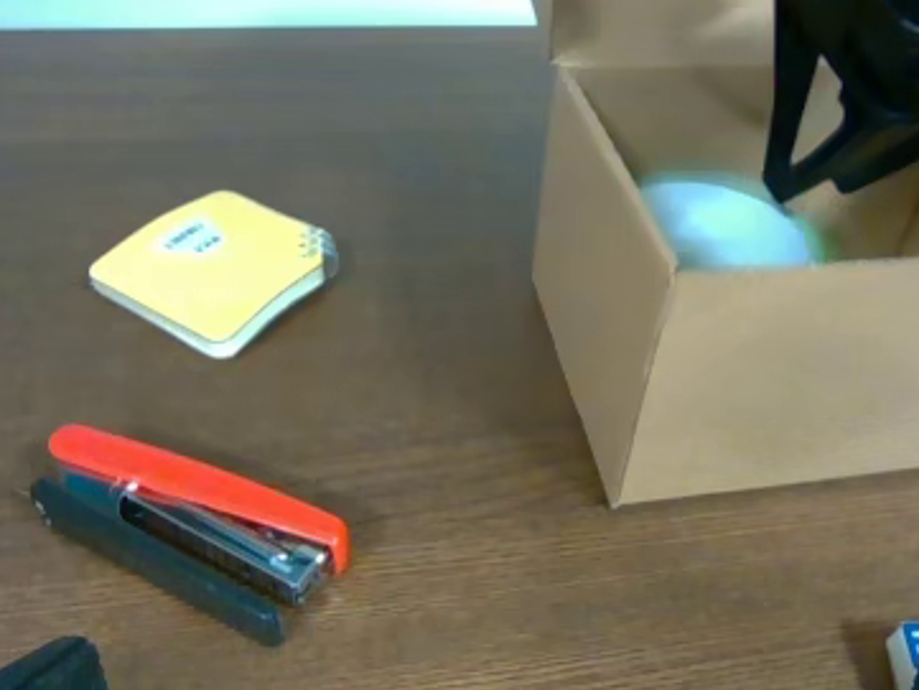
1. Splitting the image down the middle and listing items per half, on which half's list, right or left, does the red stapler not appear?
right
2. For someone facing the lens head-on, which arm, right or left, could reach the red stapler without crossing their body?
right
